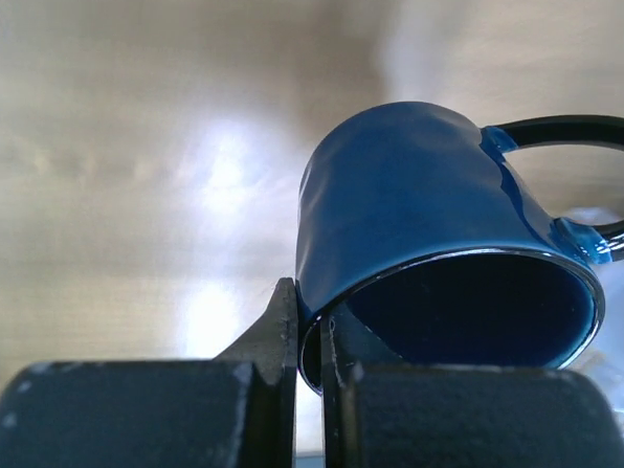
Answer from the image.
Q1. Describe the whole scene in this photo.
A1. A dark gripper at the bottom of the view holds a glossy blue mug by its rim, with the mug's handle pointing to the right. Behind it is a blurry light brown surface with bright reflections of light. Part of a blurry, whitish object shows at the right edge.

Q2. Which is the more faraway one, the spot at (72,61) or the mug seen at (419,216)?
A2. spot at (72,61)

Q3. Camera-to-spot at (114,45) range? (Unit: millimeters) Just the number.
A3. 180

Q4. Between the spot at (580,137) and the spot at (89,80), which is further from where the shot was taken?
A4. spot at (89,80)

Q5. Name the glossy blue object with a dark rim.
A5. A mug

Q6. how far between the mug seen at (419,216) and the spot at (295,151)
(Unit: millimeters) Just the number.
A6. 131

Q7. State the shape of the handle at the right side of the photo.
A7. A curved loop

